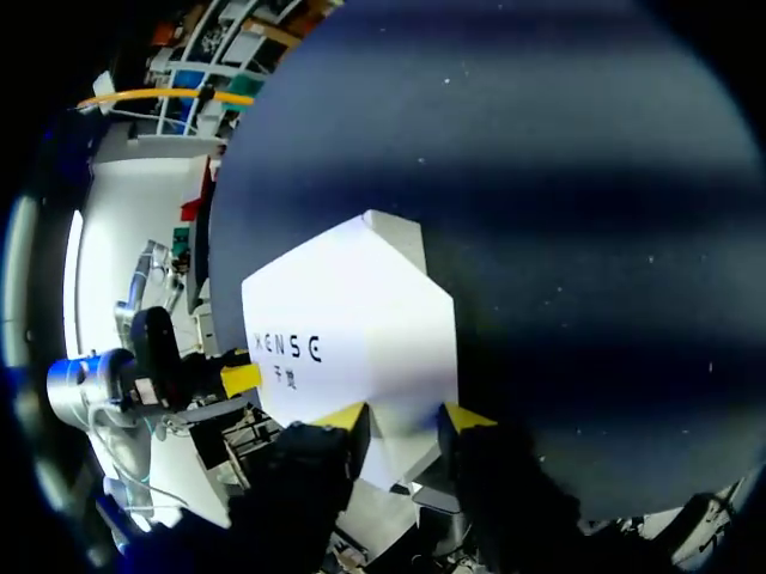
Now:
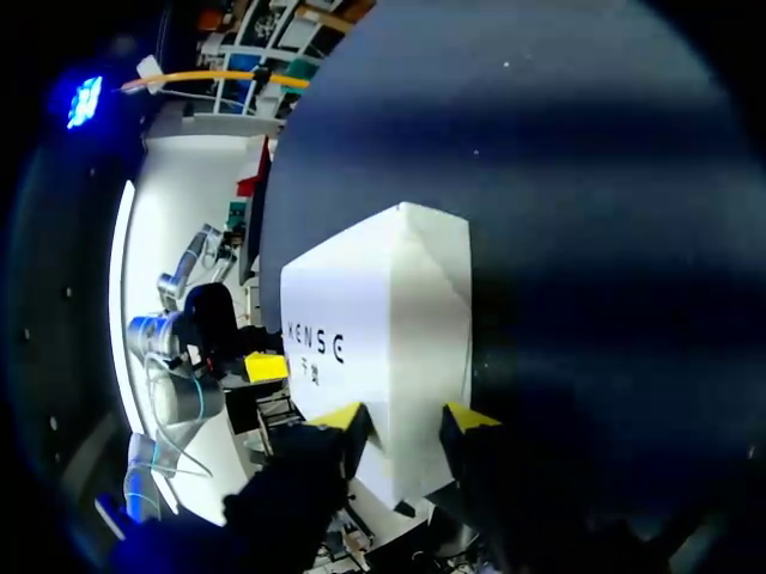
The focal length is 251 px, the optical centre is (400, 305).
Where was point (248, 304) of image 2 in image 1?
[199, 333]
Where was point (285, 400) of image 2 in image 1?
[249, 427]
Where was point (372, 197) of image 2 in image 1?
[325, 211]
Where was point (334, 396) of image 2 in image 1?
[314, 398]
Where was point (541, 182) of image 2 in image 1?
[483, 185]
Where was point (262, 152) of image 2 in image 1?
[204, 173]
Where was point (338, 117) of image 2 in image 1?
[285, 134]
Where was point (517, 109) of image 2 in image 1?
[460, 122]
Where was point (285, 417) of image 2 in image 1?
[253, 445]
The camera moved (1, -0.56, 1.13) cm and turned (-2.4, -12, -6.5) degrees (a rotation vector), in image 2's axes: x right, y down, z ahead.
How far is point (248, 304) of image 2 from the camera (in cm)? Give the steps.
In image 1: (199, 333)
Lens distortion: too large to triangulate
Estimated depth ≈ 246.9 cm
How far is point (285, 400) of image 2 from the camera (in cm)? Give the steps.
In image 1: (249, 427)
Lens distortion: too large to triangulate
Estimated depth ≈ 215.7 cm
